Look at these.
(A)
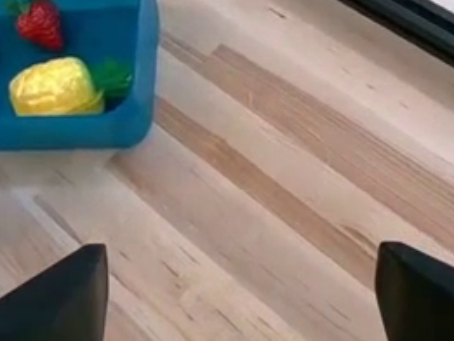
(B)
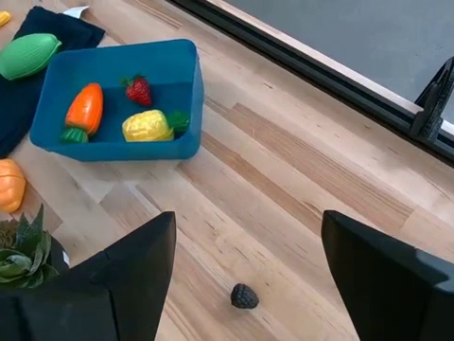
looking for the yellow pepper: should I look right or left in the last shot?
Left

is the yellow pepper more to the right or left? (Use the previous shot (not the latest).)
Left

